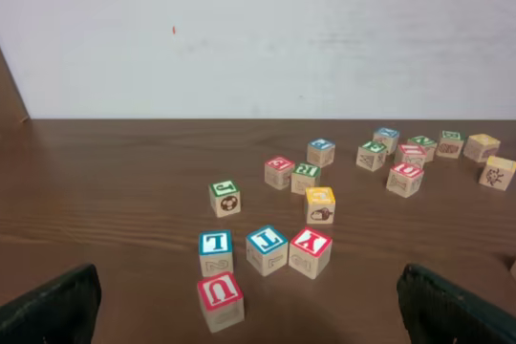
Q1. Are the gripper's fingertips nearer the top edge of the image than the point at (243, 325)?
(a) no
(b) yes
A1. b

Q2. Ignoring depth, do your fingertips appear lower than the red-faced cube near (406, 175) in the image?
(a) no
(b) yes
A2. b

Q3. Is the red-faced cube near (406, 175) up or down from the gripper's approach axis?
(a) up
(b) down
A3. b

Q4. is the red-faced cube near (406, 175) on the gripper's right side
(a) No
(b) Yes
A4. b

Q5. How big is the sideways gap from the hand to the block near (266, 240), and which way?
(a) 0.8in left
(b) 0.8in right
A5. b

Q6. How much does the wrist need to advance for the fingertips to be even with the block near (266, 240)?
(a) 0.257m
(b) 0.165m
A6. b

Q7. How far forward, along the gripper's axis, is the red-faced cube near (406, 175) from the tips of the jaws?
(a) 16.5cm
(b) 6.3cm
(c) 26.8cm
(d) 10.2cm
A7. c

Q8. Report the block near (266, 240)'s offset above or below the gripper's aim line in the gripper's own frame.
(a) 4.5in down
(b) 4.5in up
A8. a

